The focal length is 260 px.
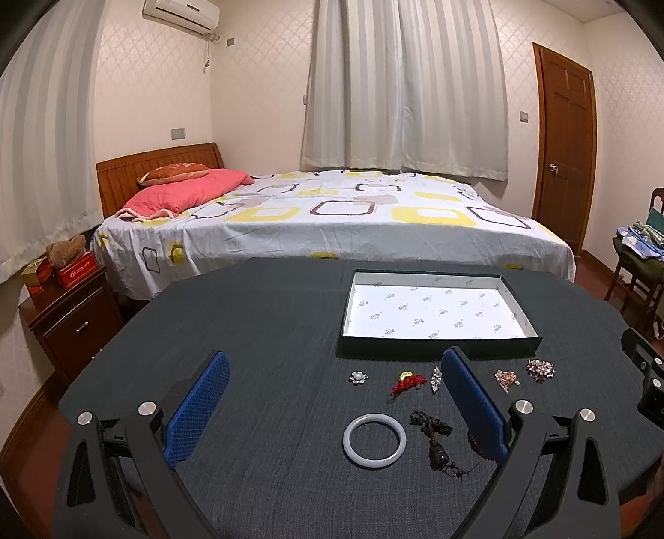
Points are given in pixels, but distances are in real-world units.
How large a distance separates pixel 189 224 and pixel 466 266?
0.932 meters

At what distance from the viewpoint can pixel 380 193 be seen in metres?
1.142

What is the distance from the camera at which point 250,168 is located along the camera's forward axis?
2.127 m

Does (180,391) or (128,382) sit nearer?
(180,391)

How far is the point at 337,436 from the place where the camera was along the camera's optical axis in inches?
9.85

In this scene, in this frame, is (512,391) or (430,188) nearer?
(512,391)

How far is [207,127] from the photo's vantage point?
1.933 metres

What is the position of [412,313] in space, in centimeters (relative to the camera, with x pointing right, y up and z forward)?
(14.2, -7.8, 44.7)

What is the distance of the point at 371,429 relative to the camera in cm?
25.6

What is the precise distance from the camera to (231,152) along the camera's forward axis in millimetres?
2083

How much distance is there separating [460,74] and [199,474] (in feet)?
7.815

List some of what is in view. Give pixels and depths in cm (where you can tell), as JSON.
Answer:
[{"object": "pearl flower", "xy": [358, 376], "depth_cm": 32.4}, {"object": "wooden nightstand", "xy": [71, 318]}, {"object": "bed", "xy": [333, 224], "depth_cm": 73.8}, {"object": "red knot charm", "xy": [408, 381], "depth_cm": 30.4}, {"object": "open shallow box", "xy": [435, 341], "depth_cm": 33.3}, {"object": "white bangle", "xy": [374, 439]}]

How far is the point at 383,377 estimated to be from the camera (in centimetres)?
32.7

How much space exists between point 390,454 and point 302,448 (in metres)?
0.096

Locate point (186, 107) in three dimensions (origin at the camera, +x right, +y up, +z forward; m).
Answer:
(-1.196, 1.338, 1.605)

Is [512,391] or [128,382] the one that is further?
[128,382]

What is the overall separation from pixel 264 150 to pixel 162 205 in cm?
123.7

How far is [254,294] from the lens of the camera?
54.5 cm
